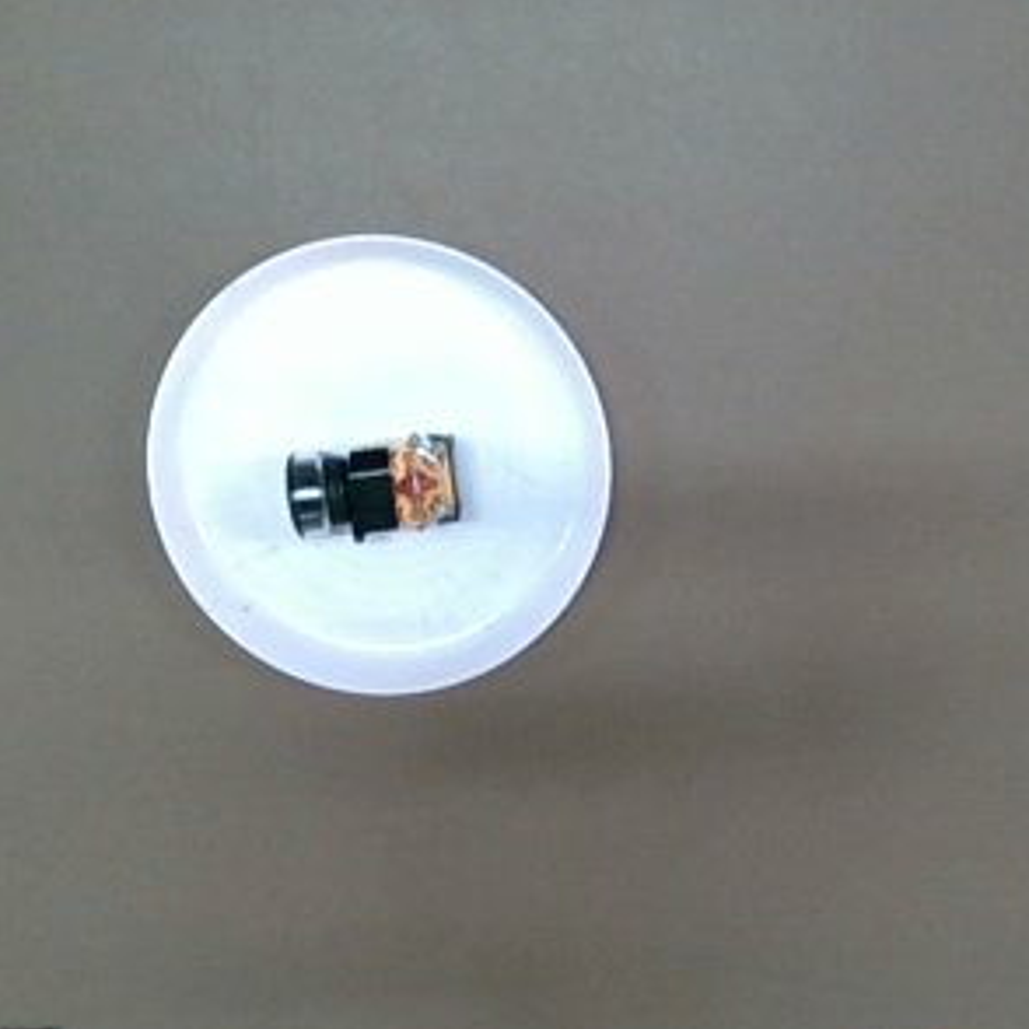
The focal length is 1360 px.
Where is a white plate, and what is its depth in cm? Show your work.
Position in the image: (358, 341)
Opposite edges: (148, 463), (610, 463)
Apparent size = 610 − 148 = 462 px
Real size ≈ 18.4 cm
Depth = focal length × real size / apparent size = 1360 × 18.4 / 462 = 54.2 cm
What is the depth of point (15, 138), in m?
0.524
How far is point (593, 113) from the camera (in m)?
0.521
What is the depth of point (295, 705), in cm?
57.6
